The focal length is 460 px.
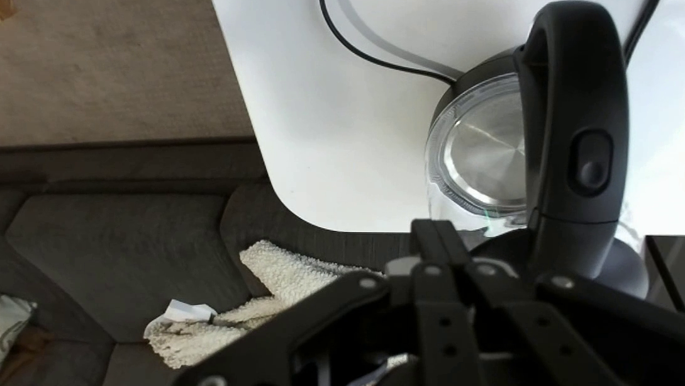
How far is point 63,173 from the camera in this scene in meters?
1.503

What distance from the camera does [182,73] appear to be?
57.09 inches

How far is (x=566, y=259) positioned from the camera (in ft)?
0.782

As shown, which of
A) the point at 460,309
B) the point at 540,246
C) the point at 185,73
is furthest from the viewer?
the point at 185,73

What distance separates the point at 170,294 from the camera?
51.42 inches

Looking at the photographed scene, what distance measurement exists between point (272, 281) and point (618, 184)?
91.4 cm

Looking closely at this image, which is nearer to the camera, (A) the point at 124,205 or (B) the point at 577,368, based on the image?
(B) the point at 577,368

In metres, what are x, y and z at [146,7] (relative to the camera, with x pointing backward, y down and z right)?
(-1.332, -0.528, -0.557)

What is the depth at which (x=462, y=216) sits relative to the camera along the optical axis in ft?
1.487

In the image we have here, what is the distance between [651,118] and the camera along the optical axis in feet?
1.361

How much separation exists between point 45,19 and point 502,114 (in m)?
1.510

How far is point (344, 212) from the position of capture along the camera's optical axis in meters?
0.553

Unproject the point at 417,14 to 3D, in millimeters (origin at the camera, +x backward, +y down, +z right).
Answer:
(-394, -152, 64)

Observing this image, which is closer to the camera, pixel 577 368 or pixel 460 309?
pixel 577 368

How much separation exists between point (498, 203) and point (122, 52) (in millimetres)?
1366

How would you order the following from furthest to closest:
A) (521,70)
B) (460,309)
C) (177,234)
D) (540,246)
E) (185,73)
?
(185,73), (177,234), (521,70), (540,246), (460,309)

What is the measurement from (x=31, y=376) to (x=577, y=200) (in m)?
1.968

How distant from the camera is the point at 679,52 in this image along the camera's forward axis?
1.233 feet

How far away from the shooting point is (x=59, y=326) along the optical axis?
1.677 metres

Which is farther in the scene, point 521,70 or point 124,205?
point 124,205

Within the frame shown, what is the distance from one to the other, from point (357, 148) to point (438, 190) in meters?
0.099

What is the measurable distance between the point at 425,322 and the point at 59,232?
144.2cm

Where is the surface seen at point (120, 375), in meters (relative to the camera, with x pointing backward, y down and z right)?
(-1.487, 0.587, -0.713)
